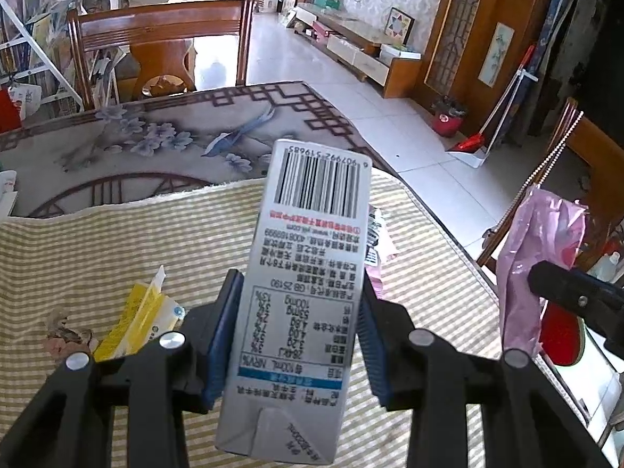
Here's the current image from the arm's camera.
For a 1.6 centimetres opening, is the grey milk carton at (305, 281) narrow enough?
No
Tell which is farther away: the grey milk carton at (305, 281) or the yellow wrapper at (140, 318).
The yellow wrapper
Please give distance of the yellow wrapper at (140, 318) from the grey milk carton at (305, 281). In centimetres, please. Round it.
23 centimetres
